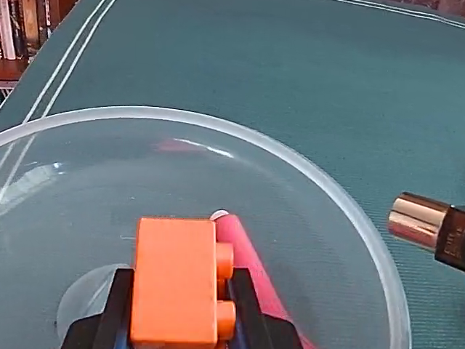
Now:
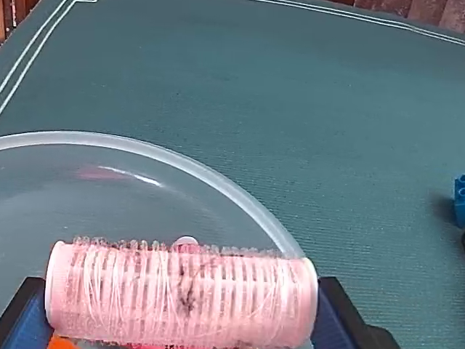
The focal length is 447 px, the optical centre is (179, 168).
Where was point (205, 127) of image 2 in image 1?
[257, 108]
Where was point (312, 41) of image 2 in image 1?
[350, 31]
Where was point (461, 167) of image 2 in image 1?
out of view
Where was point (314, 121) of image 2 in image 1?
[359, 103]
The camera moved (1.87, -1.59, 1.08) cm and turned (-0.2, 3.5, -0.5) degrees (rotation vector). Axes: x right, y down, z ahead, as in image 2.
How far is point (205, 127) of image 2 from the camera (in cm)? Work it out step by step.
Match in image 1: (257, 108)
Lens distortion: small
Corrected for the turn = (257, 108) rotated by (0.2, -3.5, 0.5) degrees = (230, 108)
Shift in x = 230 - 205 = 25 px
Pixels from centre = 230 - 179 = 51 px
Depth = (focal length * move right - pixels from centre * move ahead) / shift = (447 * 1.87 - 51 * 1.08) / 25 = (835.89 - 55.08) / 25 = 780.81 / 25 = 31.2 cm
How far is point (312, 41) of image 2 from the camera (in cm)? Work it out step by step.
Match in image 1: (350, 31)
Lens distortion: too large to triangulate
Depth ≈ 44.5 cm
